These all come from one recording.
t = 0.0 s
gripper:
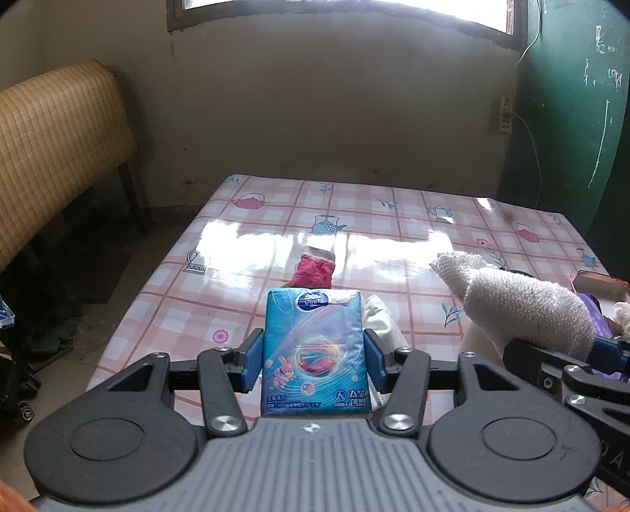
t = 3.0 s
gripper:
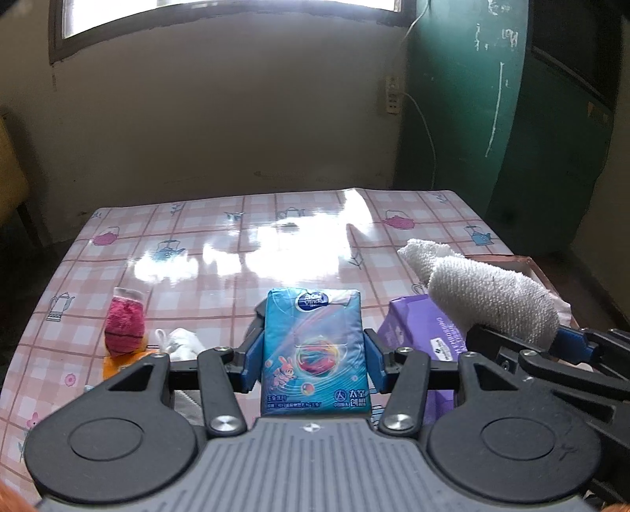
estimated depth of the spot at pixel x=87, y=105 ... 0.708 meters
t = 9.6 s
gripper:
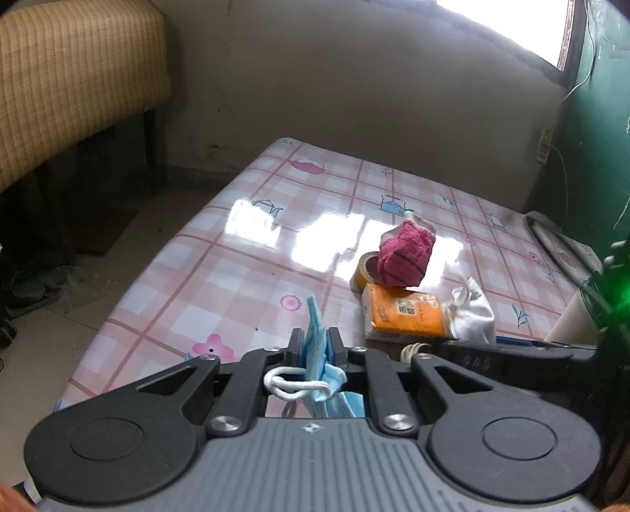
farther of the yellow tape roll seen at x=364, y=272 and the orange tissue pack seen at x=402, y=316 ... The yellow tape roll
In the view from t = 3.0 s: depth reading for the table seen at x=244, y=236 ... 0.489 meters
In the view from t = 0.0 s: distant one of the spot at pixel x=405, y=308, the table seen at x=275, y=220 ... The table seen at x=275, y=220
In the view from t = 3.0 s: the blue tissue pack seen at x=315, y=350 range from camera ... 0.131 meters
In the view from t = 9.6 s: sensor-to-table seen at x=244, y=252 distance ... 0.303 meters
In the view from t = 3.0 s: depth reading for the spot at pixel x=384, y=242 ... 0.494 meters
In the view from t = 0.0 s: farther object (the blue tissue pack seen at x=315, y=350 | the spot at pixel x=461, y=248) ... The spot at pixel x=461, y=248
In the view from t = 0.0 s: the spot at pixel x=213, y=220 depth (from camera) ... 0.505 meters
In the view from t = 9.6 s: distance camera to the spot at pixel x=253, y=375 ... 0.083 meters
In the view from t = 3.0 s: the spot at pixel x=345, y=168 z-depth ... 1.215 meters
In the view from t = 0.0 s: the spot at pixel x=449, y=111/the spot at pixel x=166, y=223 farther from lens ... The spot at pixel x=166, y=223
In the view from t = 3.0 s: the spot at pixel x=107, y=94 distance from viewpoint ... 0.719 meters
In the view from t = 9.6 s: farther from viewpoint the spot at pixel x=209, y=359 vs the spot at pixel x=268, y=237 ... The spot at pixel x=268, y=237
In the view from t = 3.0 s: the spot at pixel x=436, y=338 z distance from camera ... 0.257 meters
